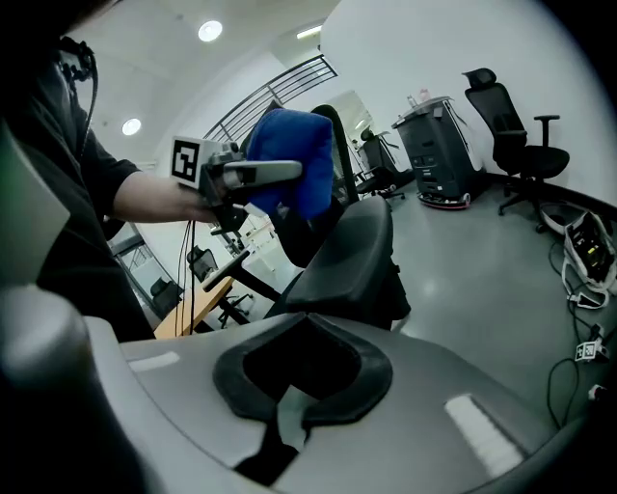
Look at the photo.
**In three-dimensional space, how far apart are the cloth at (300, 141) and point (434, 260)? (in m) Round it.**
1.2 m.

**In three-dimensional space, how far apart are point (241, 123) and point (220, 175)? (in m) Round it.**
4.0 m.

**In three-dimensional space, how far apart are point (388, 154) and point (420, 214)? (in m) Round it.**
1.4 m.

